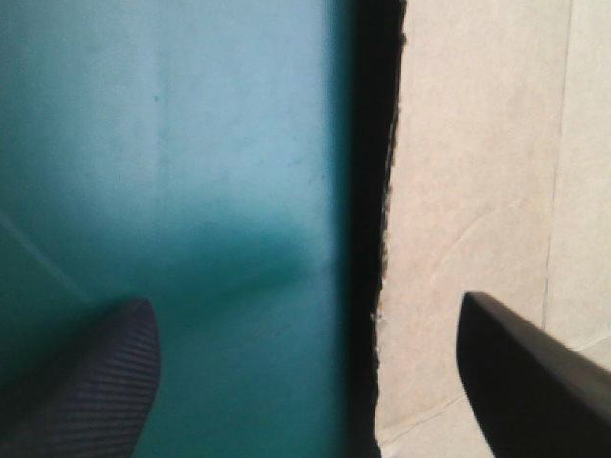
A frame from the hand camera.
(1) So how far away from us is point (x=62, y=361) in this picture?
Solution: I'd estimate 8.7 cm.
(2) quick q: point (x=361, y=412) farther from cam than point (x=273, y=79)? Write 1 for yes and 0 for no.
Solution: 1
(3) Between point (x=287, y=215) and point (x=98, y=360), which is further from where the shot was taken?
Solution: The more distant is point (x=287, y=215).
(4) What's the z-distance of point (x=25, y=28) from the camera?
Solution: Approximately 9.5 cm.
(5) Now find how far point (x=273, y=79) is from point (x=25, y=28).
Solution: Estimated: 5.6 cm.
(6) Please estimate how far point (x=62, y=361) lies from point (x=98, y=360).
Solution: They're about 0.7 cm apart.
